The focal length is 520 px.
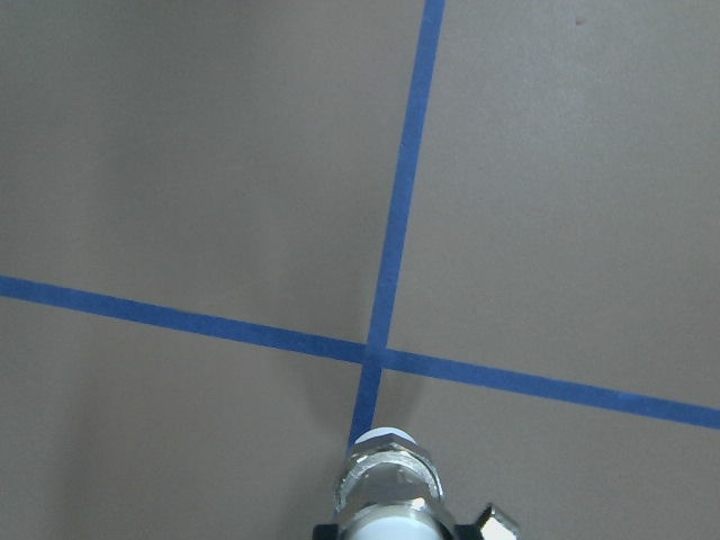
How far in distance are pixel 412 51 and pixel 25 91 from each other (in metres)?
0.195

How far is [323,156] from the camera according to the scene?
261 millimetres

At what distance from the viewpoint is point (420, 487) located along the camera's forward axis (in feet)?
0.549

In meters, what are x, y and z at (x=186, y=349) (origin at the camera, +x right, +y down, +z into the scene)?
(-0.086, 0.038, 0.257)

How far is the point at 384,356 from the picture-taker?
0.258m

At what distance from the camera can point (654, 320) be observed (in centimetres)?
25.9

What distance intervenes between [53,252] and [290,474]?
6.32 inches

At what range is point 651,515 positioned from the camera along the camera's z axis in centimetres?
25.6

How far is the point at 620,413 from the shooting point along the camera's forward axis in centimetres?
25.8

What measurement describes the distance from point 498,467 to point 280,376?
0.116 meters

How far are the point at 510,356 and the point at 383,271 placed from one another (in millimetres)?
75

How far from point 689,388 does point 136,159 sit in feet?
0.976

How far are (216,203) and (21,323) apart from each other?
11.3 cm

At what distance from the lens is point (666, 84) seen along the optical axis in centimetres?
26.3

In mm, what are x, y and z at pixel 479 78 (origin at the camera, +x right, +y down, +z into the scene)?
(60, -98, 263)

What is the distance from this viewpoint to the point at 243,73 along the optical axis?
0.262m

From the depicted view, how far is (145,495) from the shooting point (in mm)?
255

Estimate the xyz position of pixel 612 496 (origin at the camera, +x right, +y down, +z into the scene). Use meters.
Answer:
(0.124, 0.111, 0.257)
